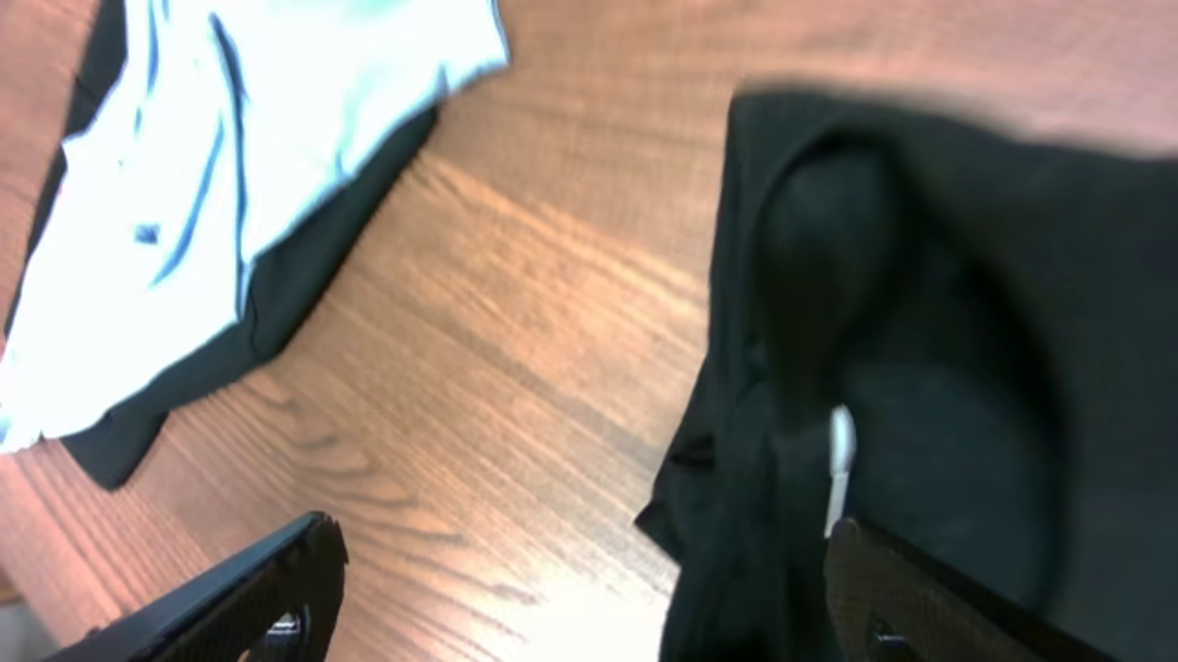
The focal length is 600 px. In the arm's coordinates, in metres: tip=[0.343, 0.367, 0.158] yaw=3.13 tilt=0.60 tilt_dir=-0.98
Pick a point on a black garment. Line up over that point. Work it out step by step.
Black garment: pixel (947, 258)
Spot straight below the gripper: (726, 437)
Error right in the picture ≈ 0.081 m
Error up in the picture ≈ 0.070 m
Picture right, in the arm's axes = (cos(yaw), sin(yaw)) = (cos(3.13), sin(3.13)) = (-1.000, 0.012)
Picture up, in the arm's axes = (-sin(yaw), cos(yaw)) = (-0.012, -1.000)
Move = error right · picture right + error up · picture up = 0.081 · (-1.000, 0.012) + 0.070 · (-0.012, -1.000) = (-0.082, -0.069) m
Goal = tip + move = (0.343, 0.367) + (-0.082, -0.069) = (0.261, 0.298) m
Distance to move = √((-0.082)² + (-0.069)²) = 0.107 m
Lined up to begin with (within 0.02 m)? 0.107 ≥ 0.02, so no
